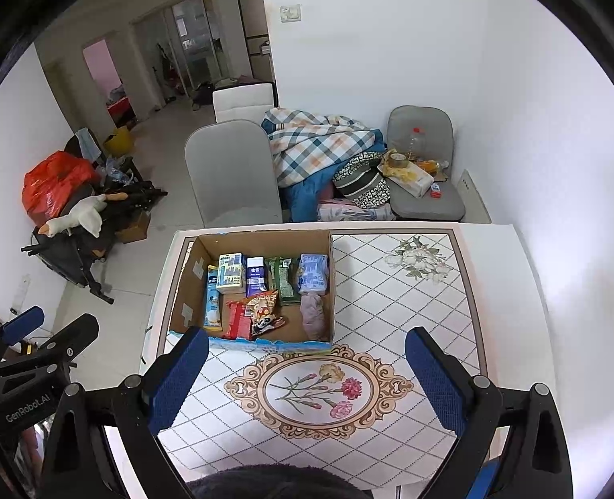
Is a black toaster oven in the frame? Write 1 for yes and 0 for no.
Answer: 0
Looking at this photo, what's the depth of the spot at pixel (437, 161)? Tell me briefly.
Answer: I'd estimate 112.8 centimetres.
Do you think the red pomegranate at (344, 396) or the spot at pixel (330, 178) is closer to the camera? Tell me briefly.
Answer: I can't spot any red pomegranate.
Distance from camera: which is greater, the spot at pixel (292, 350) or the table at (428, 308)? Tell me briefly.
Answer: The more distant is the table at (428, 308).
